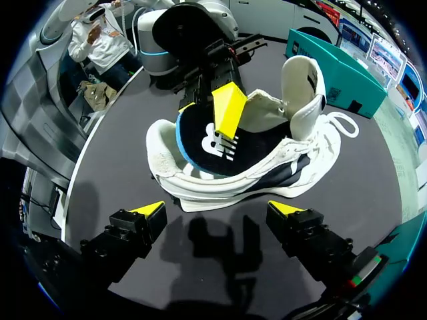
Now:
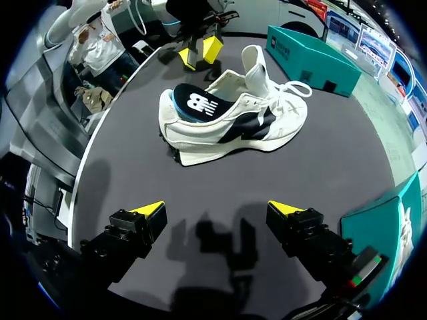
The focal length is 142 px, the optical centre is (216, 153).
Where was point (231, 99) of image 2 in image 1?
[256, 129]
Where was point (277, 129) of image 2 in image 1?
[309, 174]
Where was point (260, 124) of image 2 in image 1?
[292, 173]
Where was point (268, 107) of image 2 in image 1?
[307, 152]
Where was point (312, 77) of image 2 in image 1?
[340, 95]
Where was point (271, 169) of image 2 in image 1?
hidden
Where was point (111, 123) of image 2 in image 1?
[104, 134]
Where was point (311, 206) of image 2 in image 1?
hidden
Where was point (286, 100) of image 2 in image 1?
[324, 135]
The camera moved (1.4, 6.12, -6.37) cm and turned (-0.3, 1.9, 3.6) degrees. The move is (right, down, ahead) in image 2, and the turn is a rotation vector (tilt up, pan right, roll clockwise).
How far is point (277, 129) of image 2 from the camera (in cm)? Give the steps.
Match in image 1: (309, 174)
Lens distortion: too large to triangulate
Estimated depth ~ 22.1 cm
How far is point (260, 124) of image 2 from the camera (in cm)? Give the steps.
Match in image 1: (292, 173)
Lens distortion: too large to triangulate
Estimated depth ~ 20.7 cm
